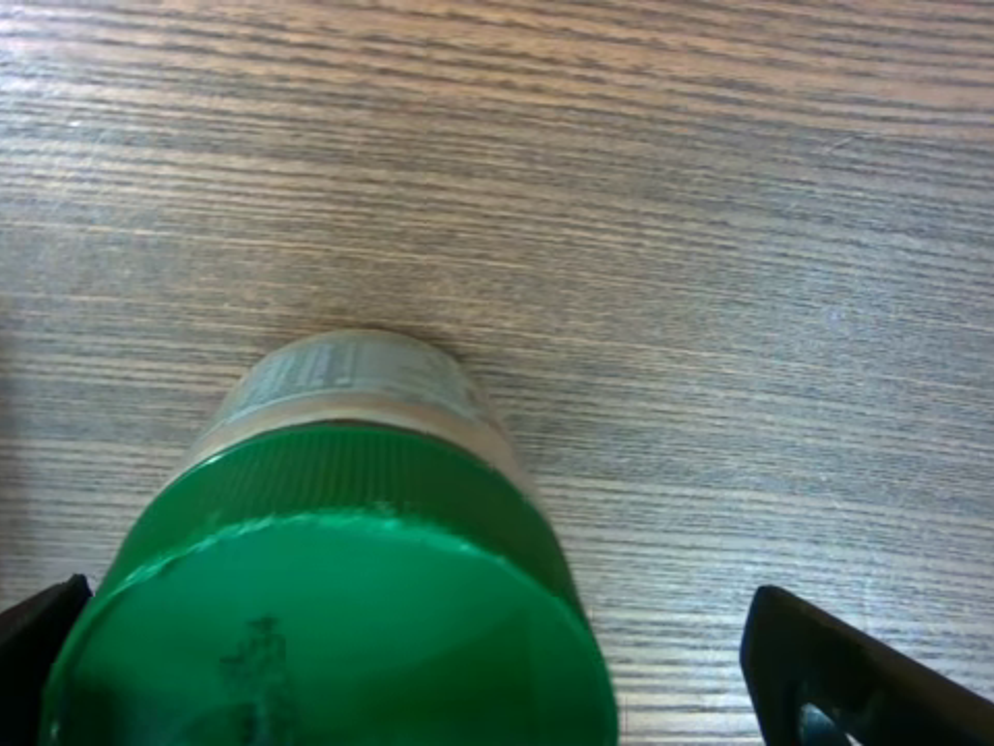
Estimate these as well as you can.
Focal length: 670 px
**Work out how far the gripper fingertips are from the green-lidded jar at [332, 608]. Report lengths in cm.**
roughly 2.9 centimeters

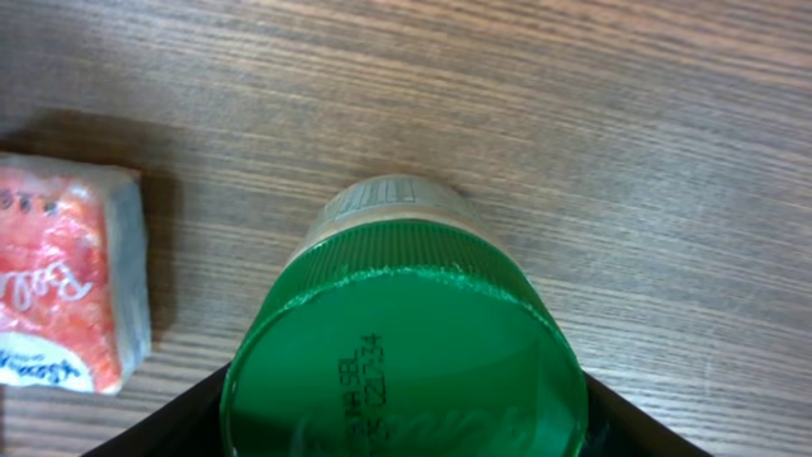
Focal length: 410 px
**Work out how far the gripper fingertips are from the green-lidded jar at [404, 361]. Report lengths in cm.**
roughly 2.8 centimeters

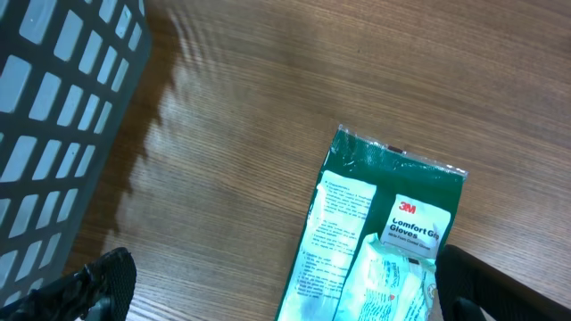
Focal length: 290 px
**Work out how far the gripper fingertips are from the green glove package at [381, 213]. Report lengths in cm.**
roughly 19.8 centimeters

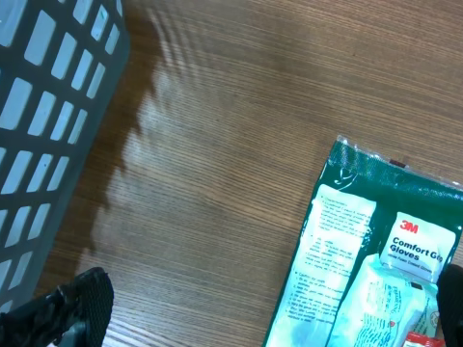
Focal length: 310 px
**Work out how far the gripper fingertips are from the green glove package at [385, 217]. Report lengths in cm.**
roughly 20.1 centimeters

